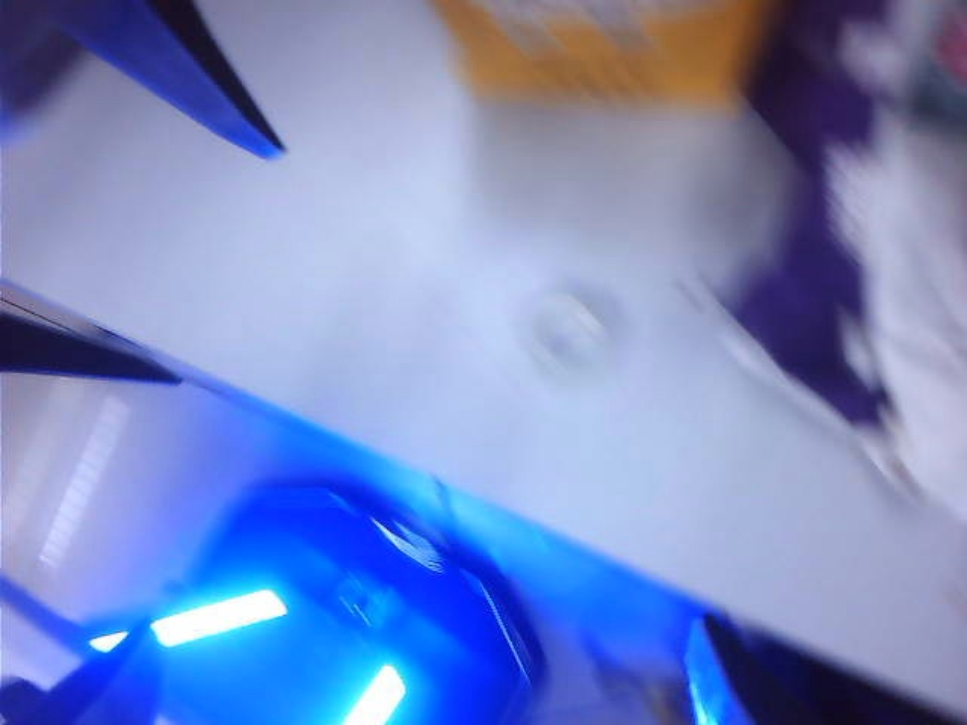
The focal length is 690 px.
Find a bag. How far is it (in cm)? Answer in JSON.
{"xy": [605, 47], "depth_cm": 32.2}
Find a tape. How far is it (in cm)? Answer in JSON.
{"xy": [567, 328], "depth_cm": 37.5}
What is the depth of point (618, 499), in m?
0.361
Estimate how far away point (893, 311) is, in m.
0.306
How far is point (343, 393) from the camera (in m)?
0.389
